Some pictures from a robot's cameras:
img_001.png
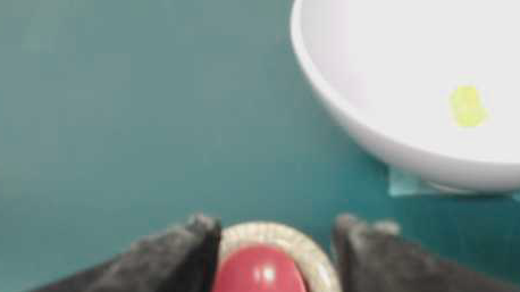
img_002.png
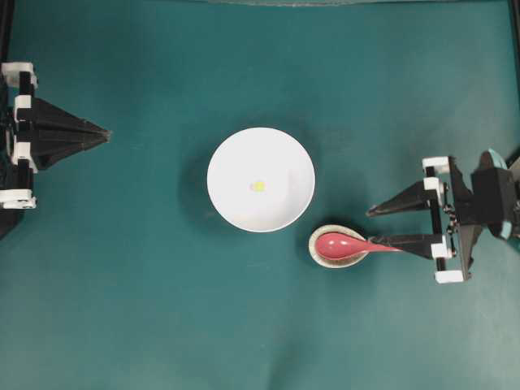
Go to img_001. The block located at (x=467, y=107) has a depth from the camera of 33 centimetres.
